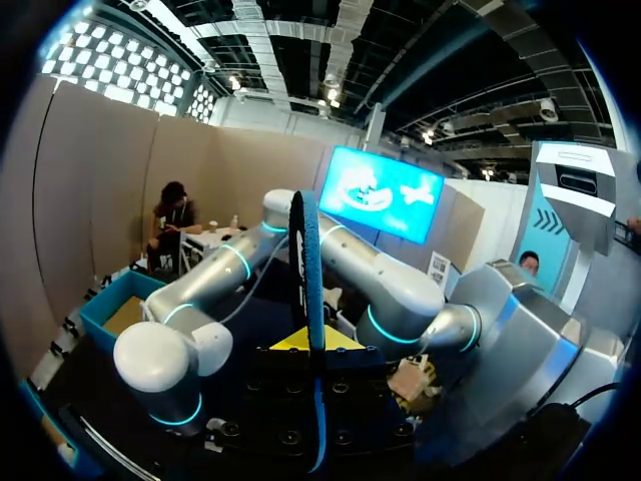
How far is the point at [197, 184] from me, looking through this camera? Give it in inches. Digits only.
92.3
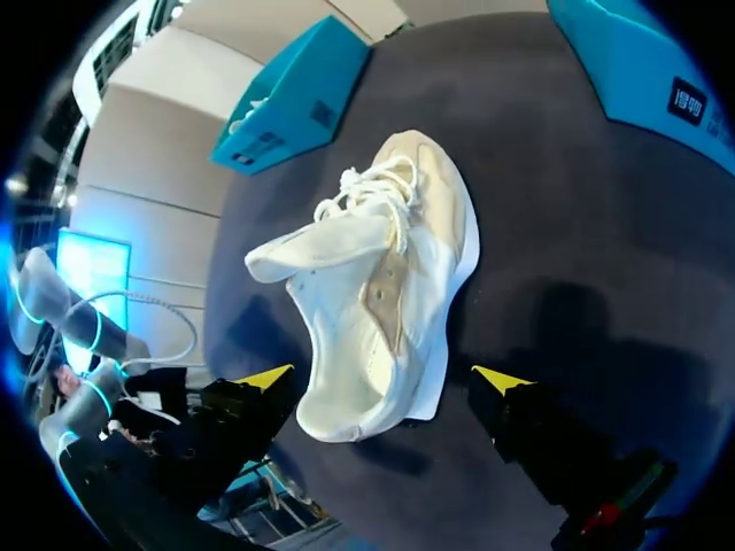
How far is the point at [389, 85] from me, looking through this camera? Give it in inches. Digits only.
12.0
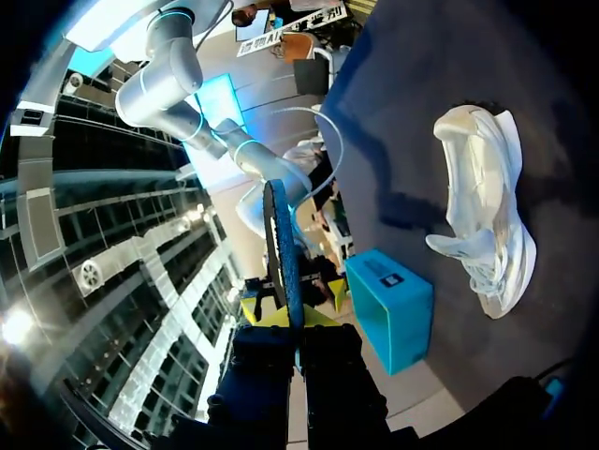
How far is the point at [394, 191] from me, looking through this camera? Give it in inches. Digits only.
18.9
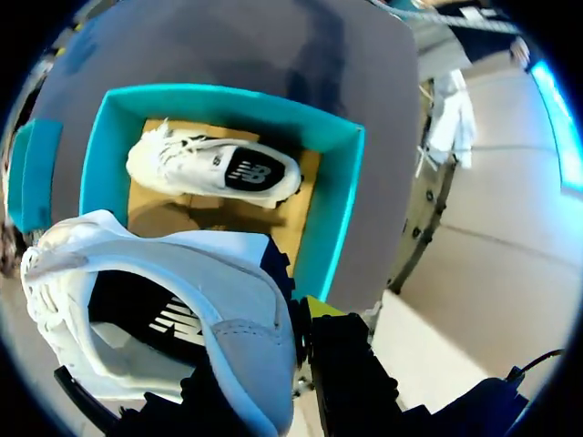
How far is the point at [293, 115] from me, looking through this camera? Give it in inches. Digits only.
8.0
